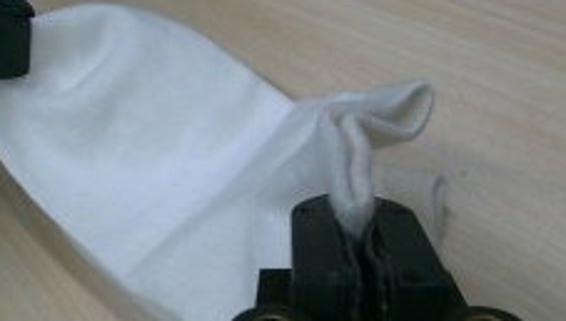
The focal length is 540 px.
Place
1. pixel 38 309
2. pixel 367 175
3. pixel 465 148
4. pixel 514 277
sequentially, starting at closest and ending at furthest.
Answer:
pixel 367 175 < pixel 514 277 < pixel 465 148 < pixel 38 309

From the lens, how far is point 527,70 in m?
0.180

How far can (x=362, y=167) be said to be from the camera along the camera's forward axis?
0.099 meters

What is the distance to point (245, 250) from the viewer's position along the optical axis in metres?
0.138

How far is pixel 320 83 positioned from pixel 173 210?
0.239 ft

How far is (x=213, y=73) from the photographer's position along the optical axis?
193 millimetres

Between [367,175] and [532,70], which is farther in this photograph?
[532,70]

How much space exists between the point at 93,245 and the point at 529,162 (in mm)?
140

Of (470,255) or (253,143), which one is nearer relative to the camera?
(470,255)

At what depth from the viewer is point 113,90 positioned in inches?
7.34

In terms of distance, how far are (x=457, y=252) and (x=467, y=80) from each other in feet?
0.206

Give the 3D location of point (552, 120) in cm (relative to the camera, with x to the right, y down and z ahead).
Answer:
(8.5, -1.2, 16.9)

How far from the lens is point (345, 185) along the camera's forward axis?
9.8cm

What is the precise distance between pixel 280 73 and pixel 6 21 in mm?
95

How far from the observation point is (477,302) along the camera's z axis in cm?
14.8

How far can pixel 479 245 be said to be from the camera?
156 mm

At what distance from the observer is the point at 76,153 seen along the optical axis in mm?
187

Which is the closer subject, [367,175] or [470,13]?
[367,175]

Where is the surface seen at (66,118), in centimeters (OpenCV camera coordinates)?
(-7.3, -1.4, 18.6)

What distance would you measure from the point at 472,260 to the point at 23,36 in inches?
6.22

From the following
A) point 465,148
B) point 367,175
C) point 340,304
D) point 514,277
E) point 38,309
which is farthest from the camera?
point 38,309

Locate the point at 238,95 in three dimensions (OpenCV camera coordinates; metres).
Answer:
(-0.015, -0.022, 0.191)
